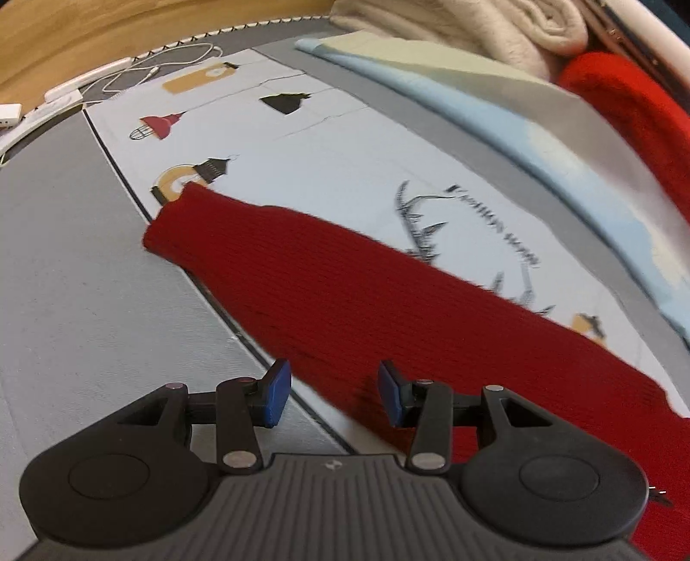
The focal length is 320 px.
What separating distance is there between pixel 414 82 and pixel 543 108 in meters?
0.219

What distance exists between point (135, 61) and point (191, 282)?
1.907 feet

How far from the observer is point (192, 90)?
14.62 inches

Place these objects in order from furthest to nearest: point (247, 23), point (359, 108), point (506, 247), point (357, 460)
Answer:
point (247, 23)
point (359, 108)
point (506, 247)
point (357, 460)

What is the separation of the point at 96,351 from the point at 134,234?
10.8cm

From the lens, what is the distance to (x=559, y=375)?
8.36 inches

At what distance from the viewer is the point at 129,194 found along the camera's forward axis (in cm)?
25.8

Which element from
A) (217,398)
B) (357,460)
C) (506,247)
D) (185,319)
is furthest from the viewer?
(506,247)

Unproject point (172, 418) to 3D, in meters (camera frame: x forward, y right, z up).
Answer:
(0.071, -0.043, -0.034)

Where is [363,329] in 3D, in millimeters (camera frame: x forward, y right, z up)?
(218, 18, -27)

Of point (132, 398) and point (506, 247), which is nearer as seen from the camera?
point (132, 398)

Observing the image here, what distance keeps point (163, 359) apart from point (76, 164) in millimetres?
293

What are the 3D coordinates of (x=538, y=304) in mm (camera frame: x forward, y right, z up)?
(259, 189, -14)

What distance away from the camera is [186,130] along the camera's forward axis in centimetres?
31.8

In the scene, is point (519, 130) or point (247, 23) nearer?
point (519, 130)

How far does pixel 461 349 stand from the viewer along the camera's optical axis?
0.216m

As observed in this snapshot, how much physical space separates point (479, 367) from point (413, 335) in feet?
0.181

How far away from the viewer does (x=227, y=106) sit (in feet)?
1.158

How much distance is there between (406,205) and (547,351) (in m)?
0.187

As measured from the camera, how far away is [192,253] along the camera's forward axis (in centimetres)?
22.9

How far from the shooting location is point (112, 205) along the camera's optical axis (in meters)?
0.249

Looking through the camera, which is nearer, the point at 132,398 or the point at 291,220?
the point at 132,398

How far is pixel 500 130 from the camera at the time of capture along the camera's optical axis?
392 millimetres
